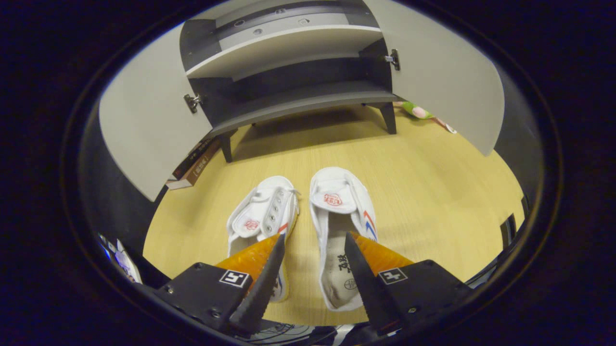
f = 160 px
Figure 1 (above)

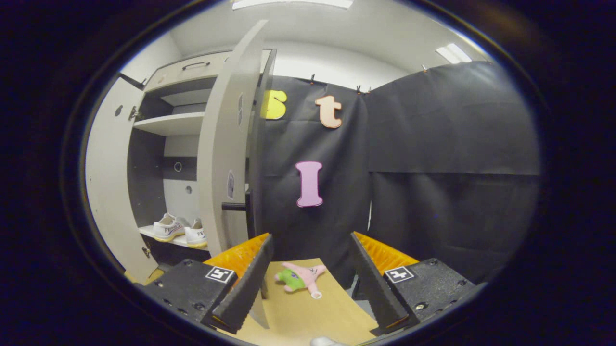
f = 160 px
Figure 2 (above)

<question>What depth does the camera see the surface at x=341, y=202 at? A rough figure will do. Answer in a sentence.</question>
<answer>It's about 105 cm away.</answer>
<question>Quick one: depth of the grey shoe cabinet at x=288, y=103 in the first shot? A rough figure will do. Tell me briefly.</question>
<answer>Estimated at 31 cm.</answer>
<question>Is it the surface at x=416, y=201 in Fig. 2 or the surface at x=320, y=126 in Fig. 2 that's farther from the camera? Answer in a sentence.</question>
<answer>My answer is the surface at x=320, y=126 in Fig. 2.</answer>
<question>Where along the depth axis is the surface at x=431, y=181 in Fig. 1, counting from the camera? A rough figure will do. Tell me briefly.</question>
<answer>Roughly 22 cm from the viewpoint.</answer>
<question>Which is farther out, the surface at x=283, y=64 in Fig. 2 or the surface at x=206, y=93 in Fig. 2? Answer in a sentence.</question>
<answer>The surface at x=283, y=64 in Fig. 2, it's more distant.</answer>
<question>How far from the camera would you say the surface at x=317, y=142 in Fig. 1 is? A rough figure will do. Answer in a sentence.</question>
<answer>The camera is 38 cm from the surface at x=317, y=142 in Fig. 1.</answer>
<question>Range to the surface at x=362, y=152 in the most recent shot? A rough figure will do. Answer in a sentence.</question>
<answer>Its depth is about 105 cm.</answer>
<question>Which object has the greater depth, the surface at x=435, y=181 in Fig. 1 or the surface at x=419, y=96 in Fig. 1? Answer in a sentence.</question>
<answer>The surface at x=435, y=181 in Fig. 1 is the farther one.</answer>
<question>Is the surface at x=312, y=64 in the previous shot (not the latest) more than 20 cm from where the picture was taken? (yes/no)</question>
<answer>yes</answer>
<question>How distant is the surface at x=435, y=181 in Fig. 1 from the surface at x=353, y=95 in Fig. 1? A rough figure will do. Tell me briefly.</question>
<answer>Looks like 26 cm.</answer>
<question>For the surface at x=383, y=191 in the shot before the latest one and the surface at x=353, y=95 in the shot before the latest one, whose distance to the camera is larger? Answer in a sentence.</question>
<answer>That's the surface at x=353, y=95 in the shot before the latest one.</answer>
